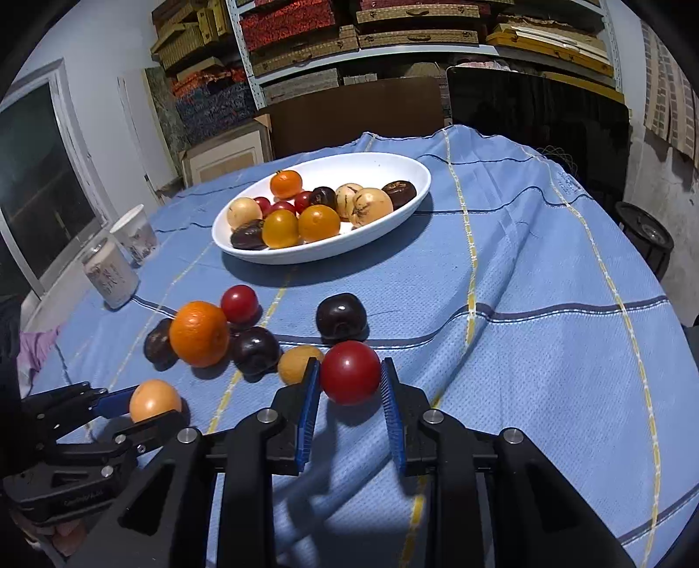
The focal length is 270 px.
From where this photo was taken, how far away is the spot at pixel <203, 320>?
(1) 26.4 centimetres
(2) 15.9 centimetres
2
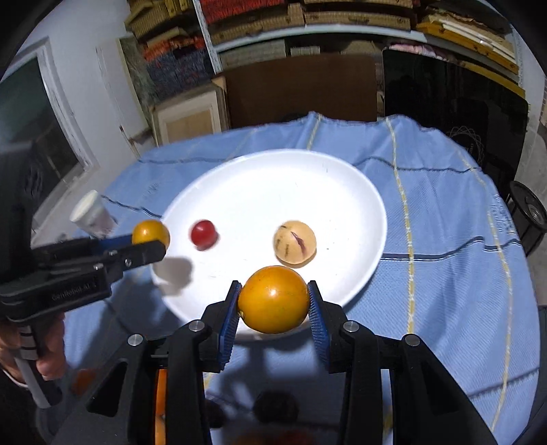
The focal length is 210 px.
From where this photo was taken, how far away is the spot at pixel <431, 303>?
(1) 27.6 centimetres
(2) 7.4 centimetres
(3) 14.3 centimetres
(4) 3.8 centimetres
3
